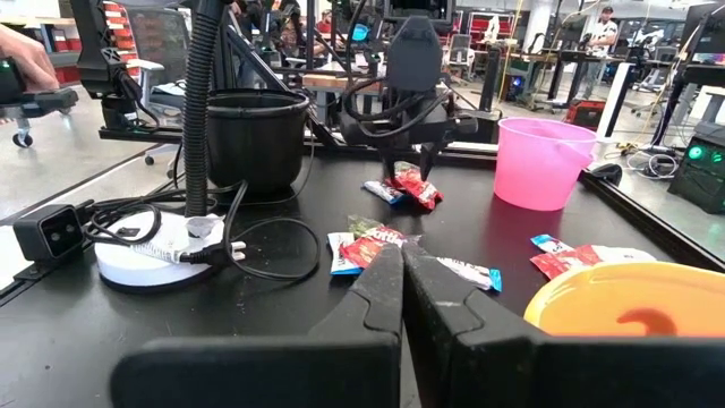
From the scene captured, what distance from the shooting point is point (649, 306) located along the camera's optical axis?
0.638 ft

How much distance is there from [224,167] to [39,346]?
11.40 inches

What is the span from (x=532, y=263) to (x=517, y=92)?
5.716 m

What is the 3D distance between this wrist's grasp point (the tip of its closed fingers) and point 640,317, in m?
0.171

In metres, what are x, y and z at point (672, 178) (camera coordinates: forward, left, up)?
(3.217, -2.740, 0.191)

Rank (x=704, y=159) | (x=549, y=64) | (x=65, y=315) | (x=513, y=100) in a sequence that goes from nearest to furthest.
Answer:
(x=65, y=315)
(x=704, y=159)
(x=549, y=64)
(x=513, y=100)

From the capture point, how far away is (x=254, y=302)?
343mm

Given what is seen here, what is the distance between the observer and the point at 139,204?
1.436ft

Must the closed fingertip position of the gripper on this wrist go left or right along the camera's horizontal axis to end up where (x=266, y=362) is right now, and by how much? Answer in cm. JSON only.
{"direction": "left", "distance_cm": 1.9}

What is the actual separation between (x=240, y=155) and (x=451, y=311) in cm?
48.4

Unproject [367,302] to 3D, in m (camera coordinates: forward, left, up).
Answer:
(0.070, -0.001, -0.019)

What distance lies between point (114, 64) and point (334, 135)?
1.647 ft

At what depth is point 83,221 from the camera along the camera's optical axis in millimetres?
409

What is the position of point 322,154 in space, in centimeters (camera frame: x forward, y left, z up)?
(75.1, 8.0, 9.3)

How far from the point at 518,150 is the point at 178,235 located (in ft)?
1.540

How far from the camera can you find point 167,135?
2.723 ft

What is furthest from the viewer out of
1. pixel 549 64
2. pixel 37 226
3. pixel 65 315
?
pixel 549 64

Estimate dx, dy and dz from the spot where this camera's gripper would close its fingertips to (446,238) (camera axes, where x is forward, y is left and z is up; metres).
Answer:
(0.364, -0.099, -0.031)

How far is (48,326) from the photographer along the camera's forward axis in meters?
0.300

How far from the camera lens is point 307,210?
52.1 cm

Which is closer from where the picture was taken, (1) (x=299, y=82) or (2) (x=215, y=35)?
(2) (x=215, y=35)

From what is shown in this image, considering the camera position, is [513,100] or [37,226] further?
[513,100]

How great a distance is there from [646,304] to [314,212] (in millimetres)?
390

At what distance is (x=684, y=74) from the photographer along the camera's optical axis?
10.933 ft

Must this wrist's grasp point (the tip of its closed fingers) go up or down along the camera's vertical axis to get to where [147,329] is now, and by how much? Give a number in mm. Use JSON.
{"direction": "down", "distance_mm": 89}

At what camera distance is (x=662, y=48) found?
421.9 cm

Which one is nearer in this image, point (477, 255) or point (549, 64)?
point (477, 255)
